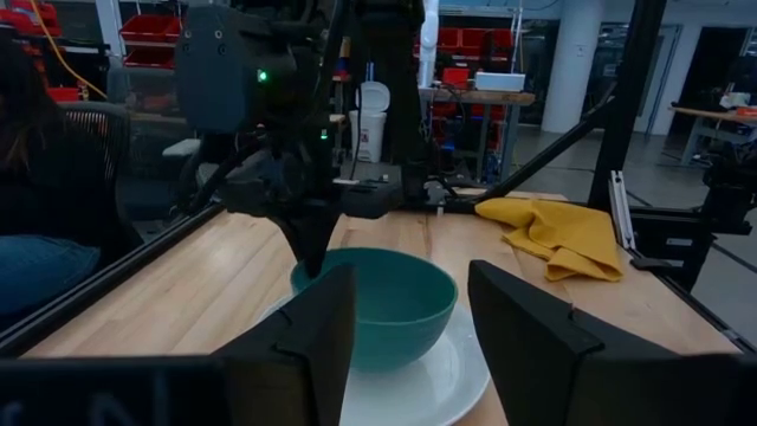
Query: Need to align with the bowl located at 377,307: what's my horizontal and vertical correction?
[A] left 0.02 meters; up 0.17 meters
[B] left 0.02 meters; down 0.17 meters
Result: [B] left 0.02 meters; down 0.17 meters
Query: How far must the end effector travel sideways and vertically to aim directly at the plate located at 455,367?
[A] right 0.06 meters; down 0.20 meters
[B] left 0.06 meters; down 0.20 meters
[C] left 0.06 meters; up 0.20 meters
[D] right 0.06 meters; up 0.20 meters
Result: [A] right 0.06 meters; down 0.20 meters
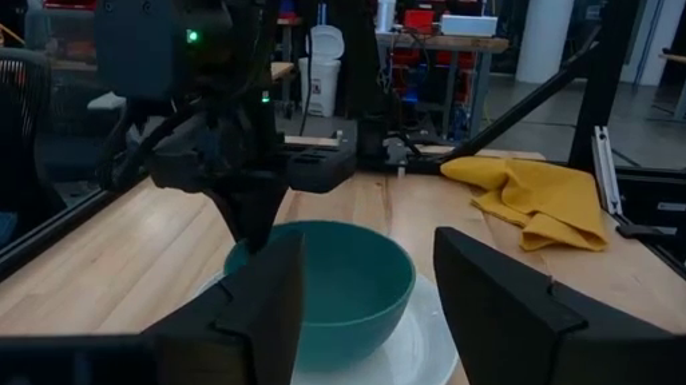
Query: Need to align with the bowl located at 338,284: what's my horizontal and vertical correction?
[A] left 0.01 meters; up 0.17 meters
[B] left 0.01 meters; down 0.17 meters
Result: [B] left 0.01 meters; down 0.17 meters
